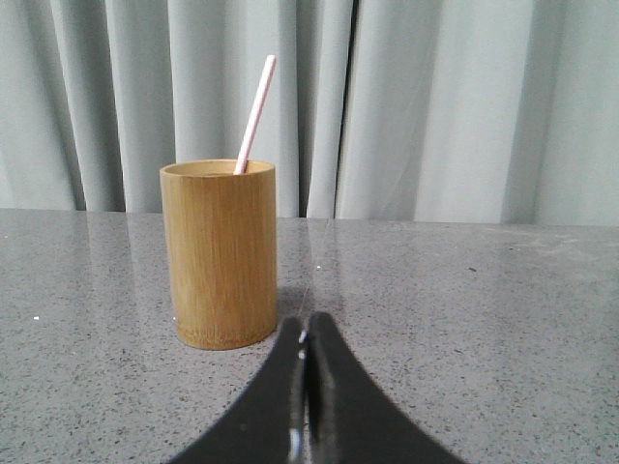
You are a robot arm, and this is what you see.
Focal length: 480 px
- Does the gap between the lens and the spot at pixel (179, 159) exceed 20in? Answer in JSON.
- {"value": true}
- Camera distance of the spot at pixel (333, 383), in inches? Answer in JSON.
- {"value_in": 3.2}
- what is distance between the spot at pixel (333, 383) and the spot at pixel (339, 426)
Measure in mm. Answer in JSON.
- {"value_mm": 13}
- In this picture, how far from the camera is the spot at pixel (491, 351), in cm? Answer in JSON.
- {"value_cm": 34.6}
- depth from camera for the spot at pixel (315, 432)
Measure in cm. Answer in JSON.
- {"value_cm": 10.2}
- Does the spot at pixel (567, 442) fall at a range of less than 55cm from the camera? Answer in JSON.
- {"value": true}
